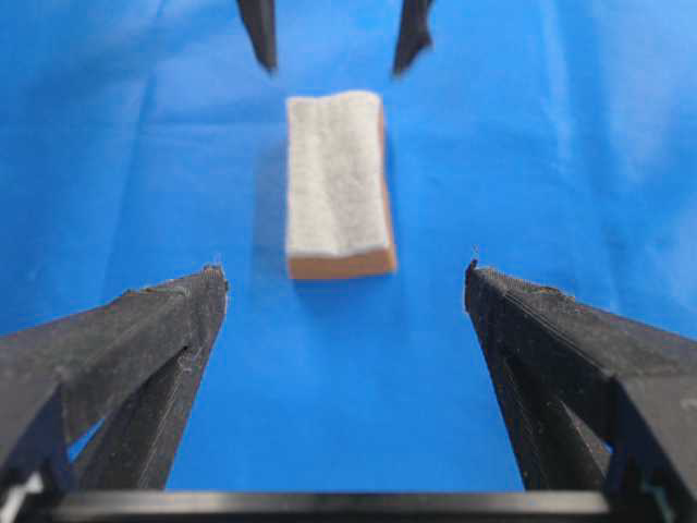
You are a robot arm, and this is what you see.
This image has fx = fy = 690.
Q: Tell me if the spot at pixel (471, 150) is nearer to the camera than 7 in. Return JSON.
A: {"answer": false}
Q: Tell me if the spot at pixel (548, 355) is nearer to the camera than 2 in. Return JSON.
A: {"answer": false}
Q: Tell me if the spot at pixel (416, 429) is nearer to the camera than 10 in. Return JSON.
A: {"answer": false}
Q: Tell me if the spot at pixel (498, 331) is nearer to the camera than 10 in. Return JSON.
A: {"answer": true}
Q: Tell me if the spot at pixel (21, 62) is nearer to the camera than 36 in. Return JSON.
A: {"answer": true}
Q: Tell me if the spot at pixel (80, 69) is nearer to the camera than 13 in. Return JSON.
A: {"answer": false}
